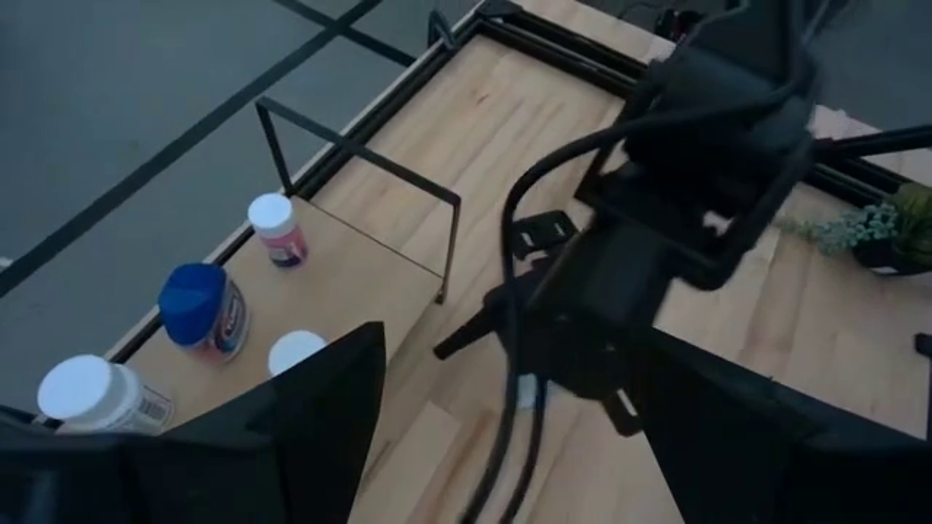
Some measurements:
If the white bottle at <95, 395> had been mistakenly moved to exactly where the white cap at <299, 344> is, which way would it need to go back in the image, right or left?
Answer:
left
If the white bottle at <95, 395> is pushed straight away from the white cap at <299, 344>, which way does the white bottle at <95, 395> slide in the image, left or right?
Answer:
left
